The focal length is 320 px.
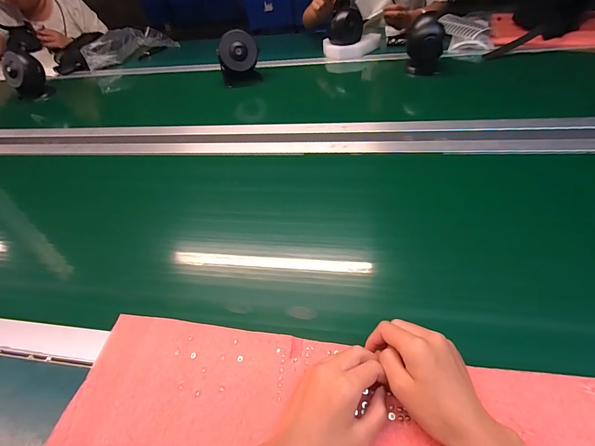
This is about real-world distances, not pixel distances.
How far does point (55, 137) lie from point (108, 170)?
0.14m

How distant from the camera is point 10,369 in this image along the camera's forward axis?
1.217 feet

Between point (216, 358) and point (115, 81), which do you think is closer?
point (216, 358)

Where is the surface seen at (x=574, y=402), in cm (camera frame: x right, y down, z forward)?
(23.9, 15.5, 27.8)

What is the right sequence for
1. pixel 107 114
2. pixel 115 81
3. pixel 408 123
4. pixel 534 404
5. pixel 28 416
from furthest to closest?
1. pixel 107 114
2. pixel 115 81
3. pixel 408 123
4. pixel 28 416
5. pixel 534 404

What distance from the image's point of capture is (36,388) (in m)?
0.35

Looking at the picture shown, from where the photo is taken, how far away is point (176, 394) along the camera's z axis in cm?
32.3

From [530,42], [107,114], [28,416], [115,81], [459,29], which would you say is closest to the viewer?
[28,416]

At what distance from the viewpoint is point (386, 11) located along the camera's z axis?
1.06 m

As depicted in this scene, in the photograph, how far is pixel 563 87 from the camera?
3.286 feet

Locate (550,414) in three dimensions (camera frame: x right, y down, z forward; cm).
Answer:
(21.6, 16.3, 27.5)

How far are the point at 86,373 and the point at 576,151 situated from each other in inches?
31.18

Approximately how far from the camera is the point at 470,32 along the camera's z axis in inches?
39.32

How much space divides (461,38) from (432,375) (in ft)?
3.53

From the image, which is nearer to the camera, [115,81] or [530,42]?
[530,42]

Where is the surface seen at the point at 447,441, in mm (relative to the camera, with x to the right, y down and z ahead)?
(113, 164, 242)

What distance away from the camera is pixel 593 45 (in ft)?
2.97

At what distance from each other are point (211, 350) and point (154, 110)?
1.26 metres

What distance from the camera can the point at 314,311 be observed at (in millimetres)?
386

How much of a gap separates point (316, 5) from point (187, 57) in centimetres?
63.3

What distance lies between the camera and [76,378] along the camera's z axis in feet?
1.12

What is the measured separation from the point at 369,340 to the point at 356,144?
421 millimetres

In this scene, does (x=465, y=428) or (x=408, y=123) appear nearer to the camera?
(x=465, y=428)
